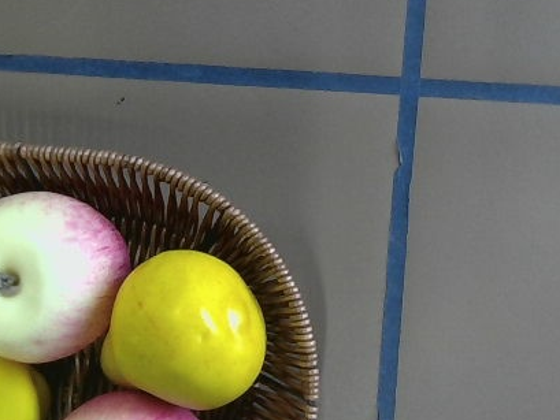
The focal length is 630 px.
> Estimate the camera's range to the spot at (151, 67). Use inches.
Maybe 14.1 in.
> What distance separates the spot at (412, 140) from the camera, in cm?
Close to 33.9 cm.
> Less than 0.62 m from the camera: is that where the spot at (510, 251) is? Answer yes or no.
Yes.
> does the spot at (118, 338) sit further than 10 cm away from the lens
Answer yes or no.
Yes.
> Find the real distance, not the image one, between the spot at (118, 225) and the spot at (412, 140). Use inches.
Approximately 6.5 in.
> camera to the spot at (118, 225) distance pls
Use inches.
Looks like 13.9 in.
